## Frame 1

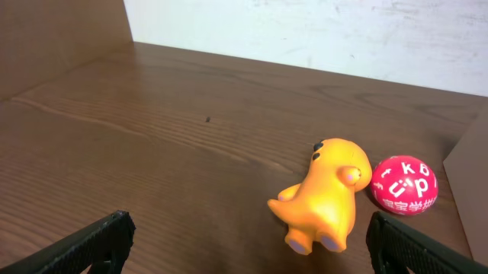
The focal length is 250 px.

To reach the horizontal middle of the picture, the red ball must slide left.
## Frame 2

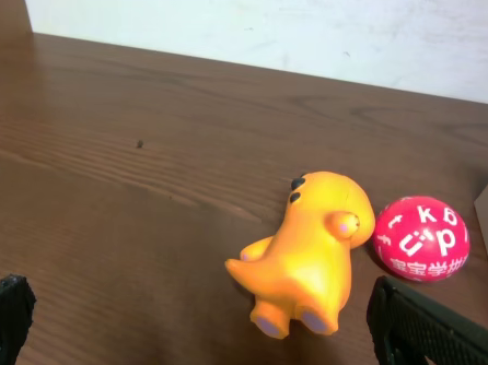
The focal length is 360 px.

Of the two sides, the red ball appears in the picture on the right.
